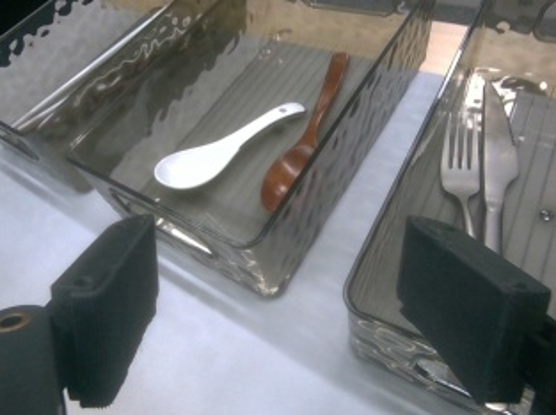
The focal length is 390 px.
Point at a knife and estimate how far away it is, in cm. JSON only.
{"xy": [501, 153], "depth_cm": 26.2}
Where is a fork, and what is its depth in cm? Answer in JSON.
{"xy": [459, 164], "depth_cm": 26.6}
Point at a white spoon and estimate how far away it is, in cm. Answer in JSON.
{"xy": [189, 167], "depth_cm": 29.7}
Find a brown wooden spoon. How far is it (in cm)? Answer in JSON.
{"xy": [288, 164], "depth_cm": 27.6}
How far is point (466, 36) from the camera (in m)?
0.232
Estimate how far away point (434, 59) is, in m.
0.325
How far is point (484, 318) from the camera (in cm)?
7.1
